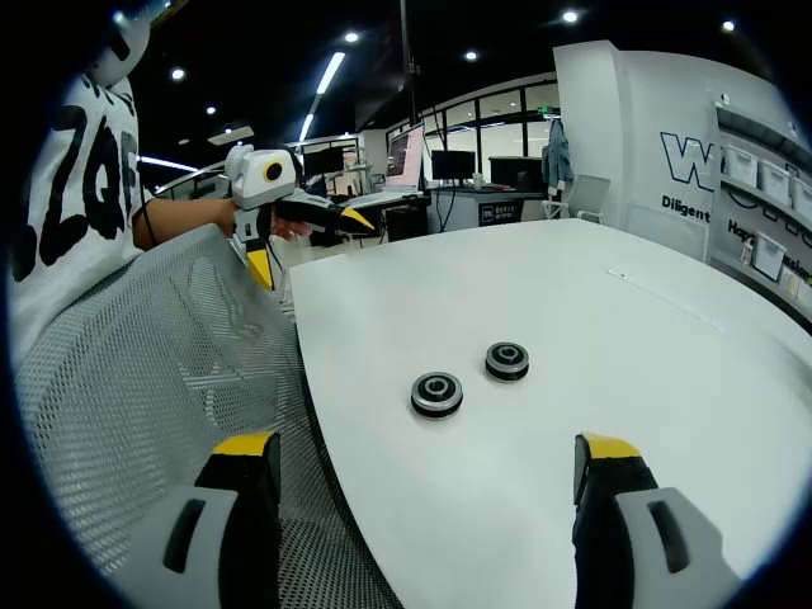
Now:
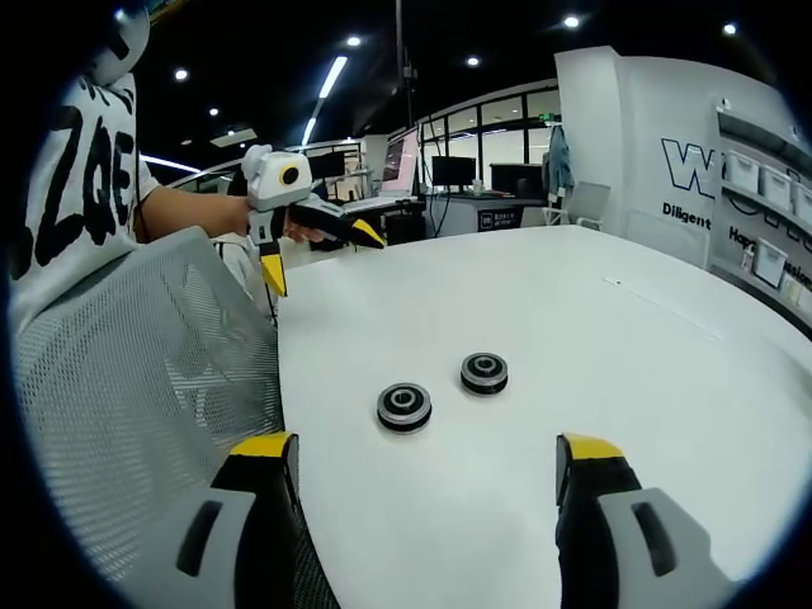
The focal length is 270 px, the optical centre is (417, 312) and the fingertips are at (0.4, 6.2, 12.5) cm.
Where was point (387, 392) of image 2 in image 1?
[421, 381]
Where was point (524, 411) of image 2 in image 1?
[545, 397]
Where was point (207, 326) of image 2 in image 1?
[217, 325]
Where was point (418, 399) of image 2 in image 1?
[450, 386]
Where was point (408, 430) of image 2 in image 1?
[440, 416]
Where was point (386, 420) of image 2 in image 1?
[420, 407]
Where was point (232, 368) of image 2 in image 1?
[244, 365]
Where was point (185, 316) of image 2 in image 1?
[195, 315]
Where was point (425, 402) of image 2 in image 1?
[457, 390]
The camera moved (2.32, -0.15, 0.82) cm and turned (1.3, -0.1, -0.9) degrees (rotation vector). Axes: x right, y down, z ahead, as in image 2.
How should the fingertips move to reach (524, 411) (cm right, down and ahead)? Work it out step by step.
In image 1: (545, 397)
Lens distortion: too large to triangulate
Estimated depth ≈ 20.1 cm
Right of the camera ≈ 8.9 cm
Down from the camera ≈ 8.2 cm
Offset = (right, down, depth) − fingertips = (8.9, 8.2, 20.1) − (0.4, 6.2, 12.5) = (8.5, 2.0, 7.6) cm
Between the fingers? no
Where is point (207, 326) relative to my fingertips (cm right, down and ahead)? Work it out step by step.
In image 1: (217, 325)
Lens distortion: too large to triangulate
Estimated depth ≈ 20.2 cm
Right of the camera ≈ -20.2 cm
Down from the camera ≈ 1.4 cm
Offset = (right, down, depth) − fingertips = (-20.2, 1.4, 20.2) − (0.4, 6.2, 12.5) = (-20.6, -4.8, 7.7) cm
Between the fingers? no
